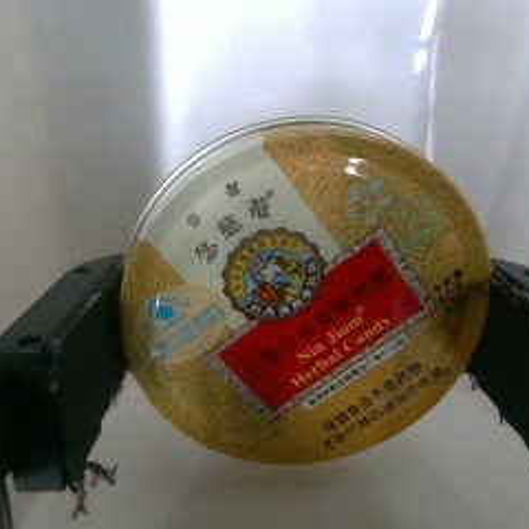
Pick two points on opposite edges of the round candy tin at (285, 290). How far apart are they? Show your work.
Actual size ~ 6.6 cm
Edges: (122, 290), (486, 290)
Apparent size = 486 - 122 = 364 px
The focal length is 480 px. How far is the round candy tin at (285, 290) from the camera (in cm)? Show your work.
Distance = focal length * actual size / apparent size = 480 * 6.6 / 364 = 8.7 cm
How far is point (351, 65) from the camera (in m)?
0.133
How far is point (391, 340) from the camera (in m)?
0.088
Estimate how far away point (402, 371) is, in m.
0.090
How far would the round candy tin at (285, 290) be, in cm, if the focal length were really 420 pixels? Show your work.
Distance = focal length * actual size / apparent size = 420 * 6.6 / 364 = 7.6 cm
